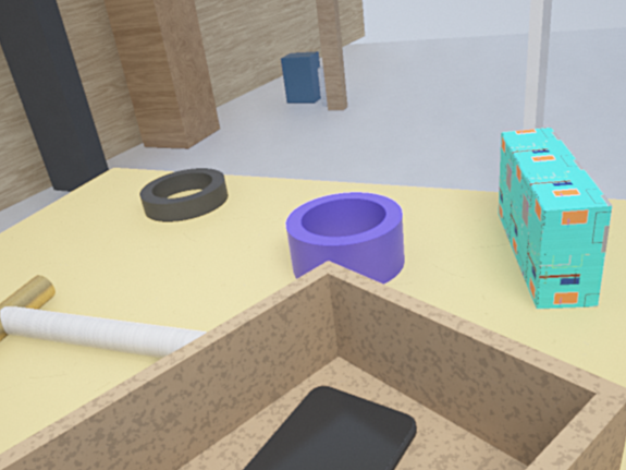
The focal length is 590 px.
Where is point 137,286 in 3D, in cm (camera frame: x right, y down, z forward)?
(-17.1, 5.0, 56.5)

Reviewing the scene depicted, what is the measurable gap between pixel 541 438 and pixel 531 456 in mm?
17

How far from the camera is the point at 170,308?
1.716 feet

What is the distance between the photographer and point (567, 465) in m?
0.246

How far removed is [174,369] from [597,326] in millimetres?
300

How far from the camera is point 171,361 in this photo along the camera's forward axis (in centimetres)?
33.4

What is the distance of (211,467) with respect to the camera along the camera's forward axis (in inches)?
13.92

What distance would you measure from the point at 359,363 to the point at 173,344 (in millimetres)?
140

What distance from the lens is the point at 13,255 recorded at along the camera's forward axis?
0.660 metres

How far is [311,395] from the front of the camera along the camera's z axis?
0.389 m

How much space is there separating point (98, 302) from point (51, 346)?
67 millimetres

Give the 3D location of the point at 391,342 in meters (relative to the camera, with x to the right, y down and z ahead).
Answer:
(0.049, 0.069, 0.379)

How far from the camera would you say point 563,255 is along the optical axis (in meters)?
0.437

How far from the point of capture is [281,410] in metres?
0.390

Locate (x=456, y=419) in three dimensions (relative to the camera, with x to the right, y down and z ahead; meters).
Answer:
(0.087, 0.112, 0.362)

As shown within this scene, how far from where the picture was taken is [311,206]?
1.839 feet
